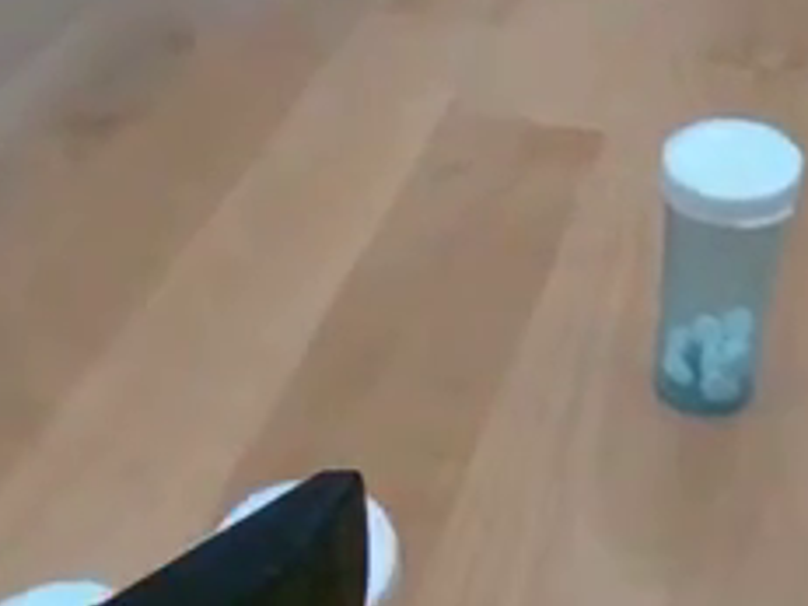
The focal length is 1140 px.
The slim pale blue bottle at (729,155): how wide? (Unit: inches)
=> 0.9
